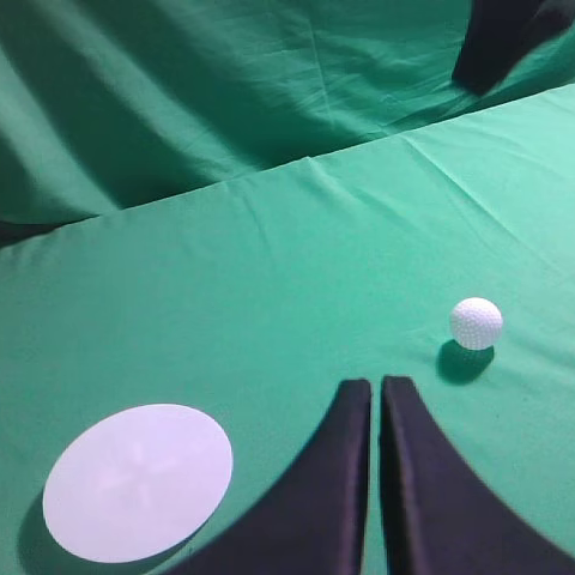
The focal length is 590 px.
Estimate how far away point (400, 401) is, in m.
0.104
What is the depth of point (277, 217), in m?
0.657
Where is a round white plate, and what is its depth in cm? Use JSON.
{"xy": [143, 478], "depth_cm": 39.2}
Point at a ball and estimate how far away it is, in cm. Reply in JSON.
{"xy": [476, 318], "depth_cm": 43.4}
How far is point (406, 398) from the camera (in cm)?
10.6
